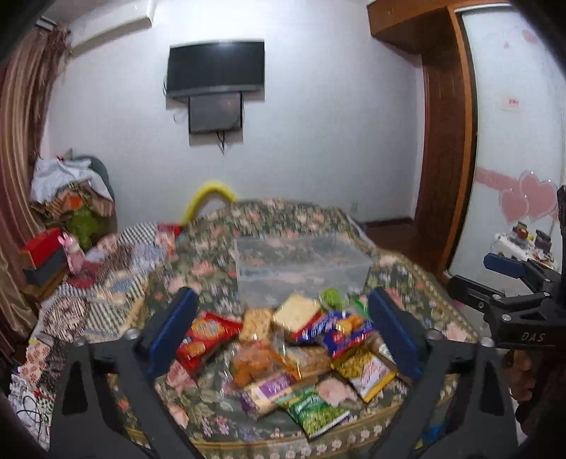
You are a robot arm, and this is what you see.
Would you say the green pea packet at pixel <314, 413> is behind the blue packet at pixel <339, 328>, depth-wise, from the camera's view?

no

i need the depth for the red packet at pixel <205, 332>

0.290 m

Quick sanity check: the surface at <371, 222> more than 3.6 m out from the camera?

no

